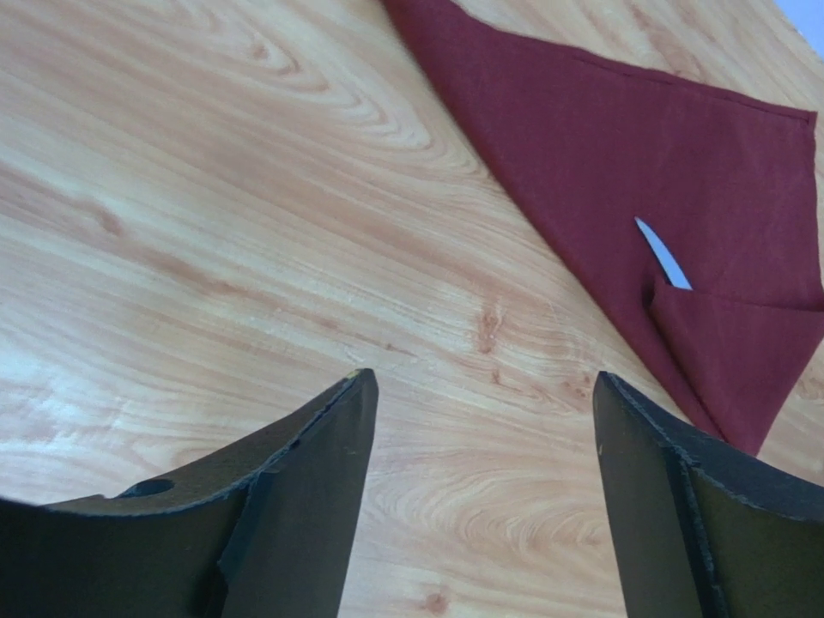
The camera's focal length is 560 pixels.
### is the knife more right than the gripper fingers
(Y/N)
Y

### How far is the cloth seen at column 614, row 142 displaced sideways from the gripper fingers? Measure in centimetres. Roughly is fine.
My estimate is 9 cm right.

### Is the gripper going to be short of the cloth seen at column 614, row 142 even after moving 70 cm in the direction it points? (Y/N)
N

